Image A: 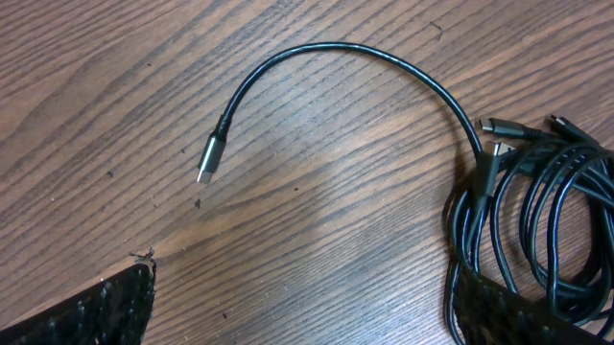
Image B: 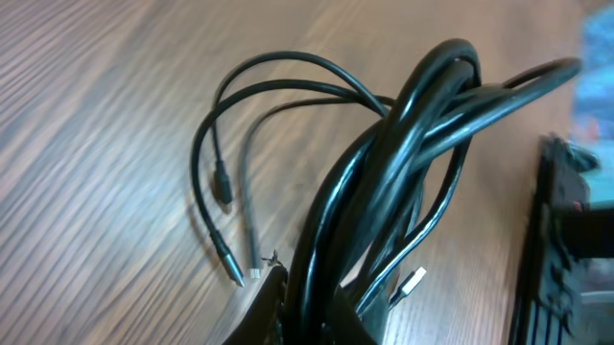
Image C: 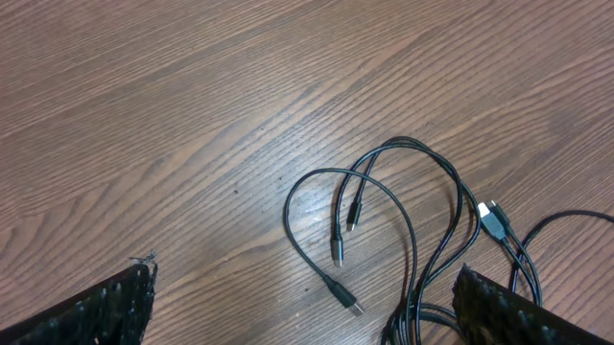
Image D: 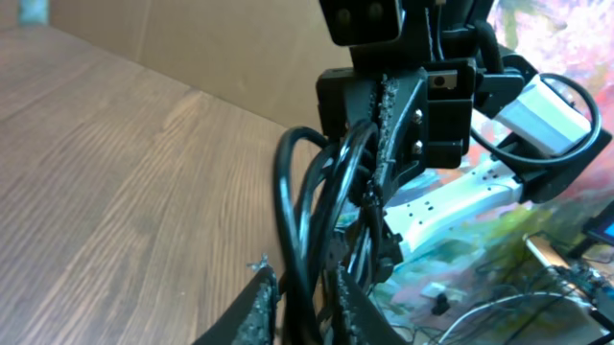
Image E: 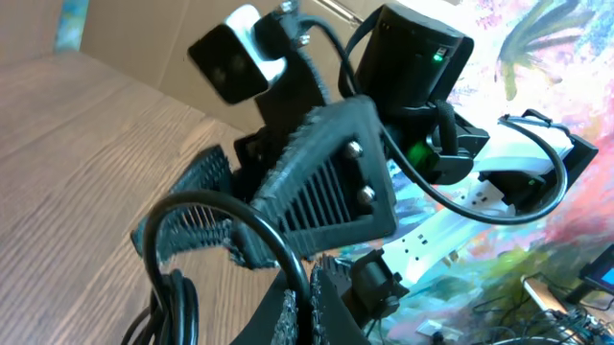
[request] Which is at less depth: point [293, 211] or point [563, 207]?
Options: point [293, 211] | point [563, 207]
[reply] point [293, 211]
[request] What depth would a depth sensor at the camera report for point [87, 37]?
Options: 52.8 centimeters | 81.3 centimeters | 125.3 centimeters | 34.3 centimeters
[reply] 81.3 centimeters
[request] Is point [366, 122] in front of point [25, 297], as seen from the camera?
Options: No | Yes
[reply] Yes
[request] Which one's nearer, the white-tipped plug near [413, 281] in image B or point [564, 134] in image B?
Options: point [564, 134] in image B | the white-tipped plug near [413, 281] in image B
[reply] the white-tipped plug near [413, 281] in image B
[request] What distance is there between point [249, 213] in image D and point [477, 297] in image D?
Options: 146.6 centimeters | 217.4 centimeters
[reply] 146.6 centimeters
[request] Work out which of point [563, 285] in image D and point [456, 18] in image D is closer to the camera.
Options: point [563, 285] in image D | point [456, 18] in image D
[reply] point [456, 18] in image D
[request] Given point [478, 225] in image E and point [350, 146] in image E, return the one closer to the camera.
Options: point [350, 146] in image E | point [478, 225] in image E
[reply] point [350, 146] in image E
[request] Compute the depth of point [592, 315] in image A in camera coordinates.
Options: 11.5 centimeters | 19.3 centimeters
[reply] 19.3 centimeters
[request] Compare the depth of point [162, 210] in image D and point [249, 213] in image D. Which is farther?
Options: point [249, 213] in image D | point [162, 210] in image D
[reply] point [249, 213] in image D
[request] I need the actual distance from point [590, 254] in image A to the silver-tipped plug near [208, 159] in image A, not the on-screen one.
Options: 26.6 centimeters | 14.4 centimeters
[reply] 26.6 centimeters
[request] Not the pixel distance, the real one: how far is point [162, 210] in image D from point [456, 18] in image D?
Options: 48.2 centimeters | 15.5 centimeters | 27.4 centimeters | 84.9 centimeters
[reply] 48.2 centimeters
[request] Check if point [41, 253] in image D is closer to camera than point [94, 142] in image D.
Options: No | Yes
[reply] Yes
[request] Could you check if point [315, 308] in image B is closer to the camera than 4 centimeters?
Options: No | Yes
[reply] No
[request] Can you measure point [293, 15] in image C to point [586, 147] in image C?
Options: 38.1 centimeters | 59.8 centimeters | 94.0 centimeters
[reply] 38.1 centimeters
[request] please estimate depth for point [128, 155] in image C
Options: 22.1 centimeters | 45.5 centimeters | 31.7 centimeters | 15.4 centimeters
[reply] 31.7 centimeters
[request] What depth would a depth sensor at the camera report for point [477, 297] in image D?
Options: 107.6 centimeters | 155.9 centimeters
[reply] 155.9 centimeters
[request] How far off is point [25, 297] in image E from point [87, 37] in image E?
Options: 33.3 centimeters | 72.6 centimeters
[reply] 72.6 centimeters
